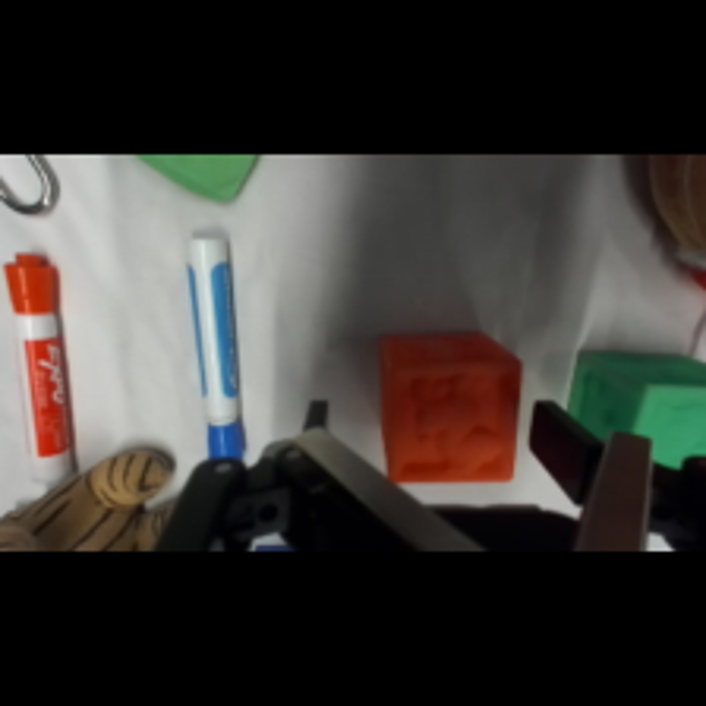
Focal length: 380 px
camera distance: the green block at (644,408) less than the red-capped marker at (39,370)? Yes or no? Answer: Yes.
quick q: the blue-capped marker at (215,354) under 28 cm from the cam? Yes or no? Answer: Yes.
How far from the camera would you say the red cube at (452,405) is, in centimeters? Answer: The red cube at (452,405) sits about 16.4 cm away.
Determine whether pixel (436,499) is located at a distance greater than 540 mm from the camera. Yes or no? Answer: No.
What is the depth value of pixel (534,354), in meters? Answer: Approximately 0.205 m.
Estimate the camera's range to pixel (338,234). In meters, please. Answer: Approximately 0.189 m.
